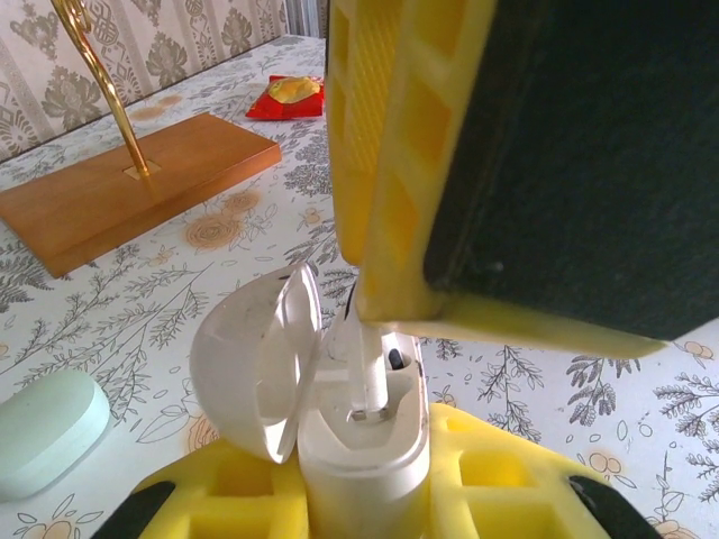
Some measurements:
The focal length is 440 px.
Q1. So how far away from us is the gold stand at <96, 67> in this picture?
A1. ~325 mm

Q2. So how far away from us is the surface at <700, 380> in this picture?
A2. ~230 mm

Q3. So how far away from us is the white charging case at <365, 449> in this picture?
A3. ~62 mm

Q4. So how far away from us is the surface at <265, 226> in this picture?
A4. ~341 mm

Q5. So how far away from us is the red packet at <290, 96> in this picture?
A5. ~495 mm

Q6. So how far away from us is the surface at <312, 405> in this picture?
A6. ~71 mm

